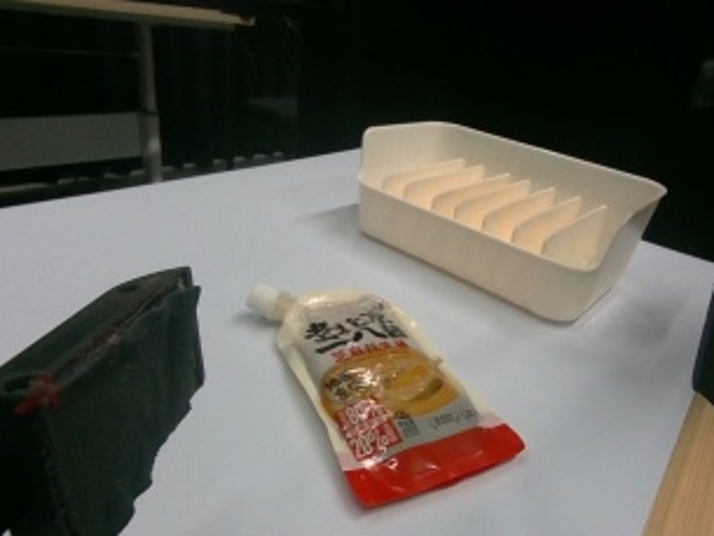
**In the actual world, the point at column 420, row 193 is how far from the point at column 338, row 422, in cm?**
About 23.7 cm

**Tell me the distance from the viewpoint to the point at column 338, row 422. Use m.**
About 0.245 m

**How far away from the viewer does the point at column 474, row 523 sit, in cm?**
About 21.2 cm

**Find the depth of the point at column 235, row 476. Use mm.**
About 225 mm

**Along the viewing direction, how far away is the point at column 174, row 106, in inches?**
About 93.1 in

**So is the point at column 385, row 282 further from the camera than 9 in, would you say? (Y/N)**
Y

